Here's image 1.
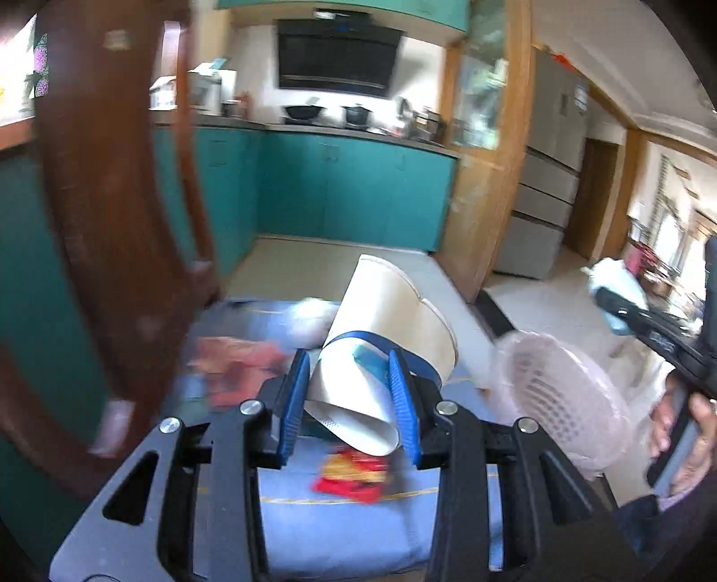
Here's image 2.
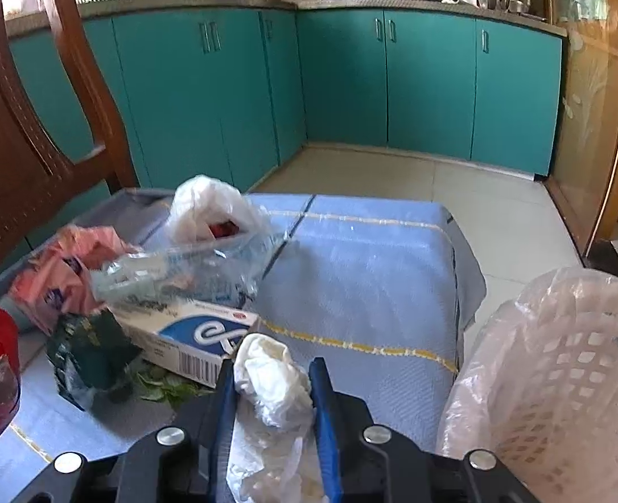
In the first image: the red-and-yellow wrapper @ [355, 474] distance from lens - 22 cm.
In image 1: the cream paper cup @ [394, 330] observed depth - 14 cm.
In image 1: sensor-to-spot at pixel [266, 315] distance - 47 cm.
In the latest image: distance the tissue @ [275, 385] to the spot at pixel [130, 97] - 85 cm.
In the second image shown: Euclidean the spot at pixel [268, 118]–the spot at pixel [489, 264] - 101 cm.
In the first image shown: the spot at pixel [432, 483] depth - 23 cm.
